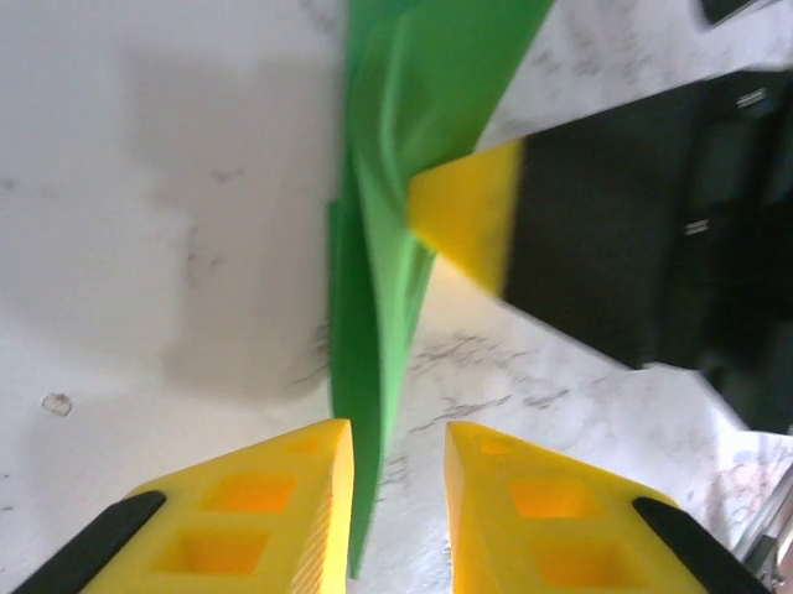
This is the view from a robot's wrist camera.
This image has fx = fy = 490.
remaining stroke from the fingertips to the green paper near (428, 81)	79 millimetres
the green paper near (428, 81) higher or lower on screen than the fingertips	higher
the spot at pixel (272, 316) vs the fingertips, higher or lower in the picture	higher
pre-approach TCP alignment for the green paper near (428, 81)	right 7 millimetres, up 58 millimetres
